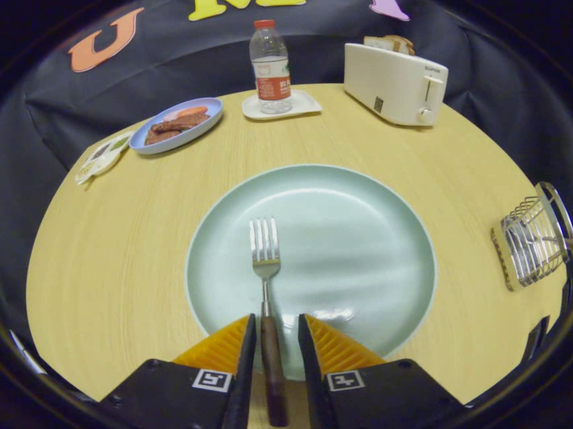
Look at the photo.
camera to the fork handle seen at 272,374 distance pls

About 3.7 in from the camera.

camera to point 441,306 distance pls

About 5.2 in from the camera.

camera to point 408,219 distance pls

About 6.9 in from the camera.

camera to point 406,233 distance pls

About 6.9 in from the camera.

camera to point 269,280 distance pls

About 6.5 in from the camera.

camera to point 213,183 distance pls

About 9.9 in from the camera.

